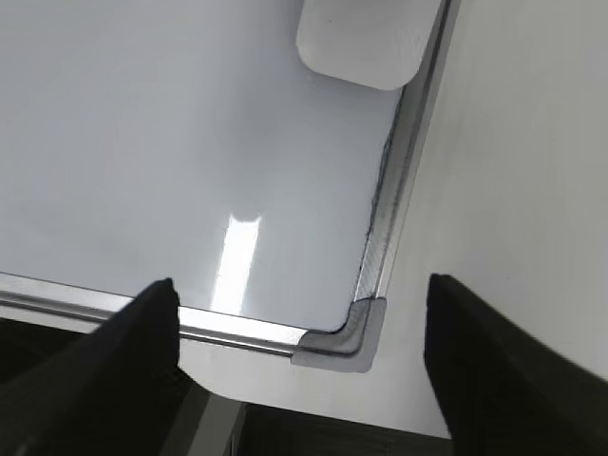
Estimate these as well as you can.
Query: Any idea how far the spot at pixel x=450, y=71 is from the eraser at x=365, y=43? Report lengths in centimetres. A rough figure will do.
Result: Roughly 6 cm
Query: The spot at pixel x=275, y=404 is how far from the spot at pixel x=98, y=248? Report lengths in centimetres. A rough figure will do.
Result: Roughly 14 cm
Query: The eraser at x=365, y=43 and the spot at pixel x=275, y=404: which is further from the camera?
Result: The spot at pixel x=275, y=404
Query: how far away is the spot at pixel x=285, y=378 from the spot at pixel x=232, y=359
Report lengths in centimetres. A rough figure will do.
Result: Roughly 3 cm
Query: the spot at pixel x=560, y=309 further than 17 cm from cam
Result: Yes
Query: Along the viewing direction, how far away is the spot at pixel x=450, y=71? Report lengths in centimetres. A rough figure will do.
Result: Roughly 26 cm
